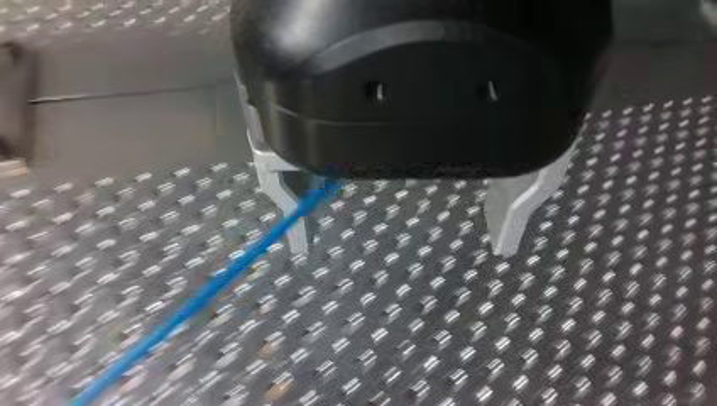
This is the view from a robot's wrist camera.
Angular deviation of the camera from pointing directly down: 38°
